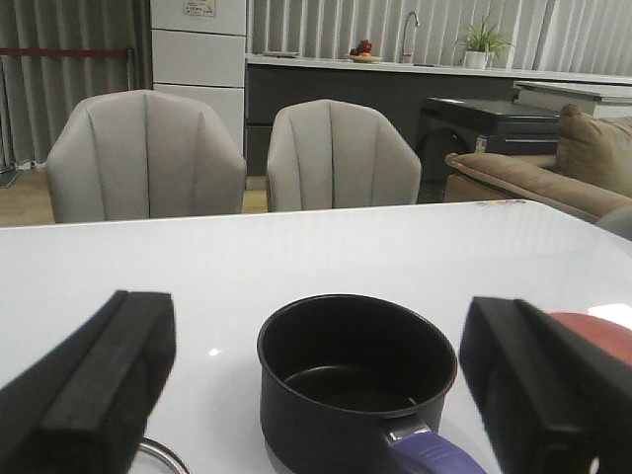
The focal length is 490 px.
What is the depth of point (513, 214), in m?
1.117
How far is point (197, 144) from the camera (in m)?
1.304
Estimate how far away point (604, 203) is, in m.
1.548
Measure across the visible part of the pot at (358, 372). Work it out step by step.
Real span ≈ 15.3 cm
Edges: (262, 384), (451, 384)
Span in pixels = 451 − 262 = 189 px
